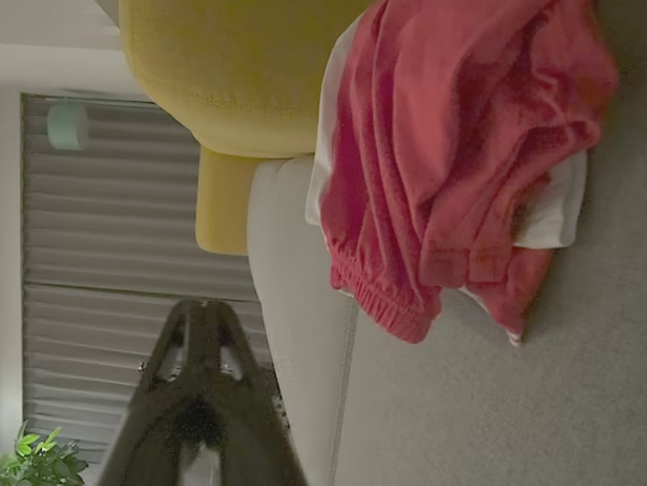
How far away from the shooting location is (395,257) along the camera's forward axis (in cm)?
24.6

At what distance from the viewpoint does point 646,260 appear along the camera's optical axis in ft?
0.621

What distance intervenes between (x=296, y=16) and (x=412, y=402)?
0.444 metres

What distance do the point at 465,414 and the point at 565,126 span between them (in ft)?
0.466

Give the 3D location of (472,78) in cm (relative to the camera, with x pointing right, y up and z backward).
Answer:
(5.1, 5.8, -20.4)

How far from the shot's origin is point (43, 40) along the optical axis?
65.64 inches

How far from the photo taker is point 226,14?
57.6 cm

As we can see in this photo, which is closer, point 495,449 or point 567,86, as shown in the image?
point 567,86

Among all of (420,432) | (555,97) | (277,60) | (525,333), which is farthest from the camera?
(277,60)

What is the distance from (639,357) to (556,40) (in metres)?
0.105

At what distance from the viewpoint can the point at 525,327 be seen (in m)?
0.233

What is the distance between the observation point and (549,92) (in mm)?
193

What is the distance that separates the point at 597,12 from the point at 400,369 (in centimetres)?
21.4

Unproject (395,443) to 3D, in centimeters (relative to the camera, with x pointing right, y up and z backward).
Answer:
(4.6, -13.2, -35.4)

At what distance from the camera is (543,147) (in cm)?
20.7

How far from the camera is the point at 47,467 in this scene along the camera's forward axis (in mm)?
3056

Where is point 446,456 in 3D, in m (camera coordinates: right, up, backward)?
(0.063, -0.111, -0.286)

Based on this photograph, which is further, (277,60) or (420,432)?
(277,60)

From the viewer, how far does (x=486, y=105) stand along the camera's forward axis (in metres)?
0.205

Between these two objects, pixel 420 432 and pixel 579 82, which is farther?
pixel 420 432

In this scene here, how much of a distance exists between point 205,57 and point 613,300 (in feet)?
1.649

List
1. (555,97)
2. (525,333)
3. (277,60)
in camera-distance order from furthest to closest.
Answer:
(277,60)
(525,333)
(555,97)

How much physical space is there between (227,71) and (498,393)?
473 millimetres
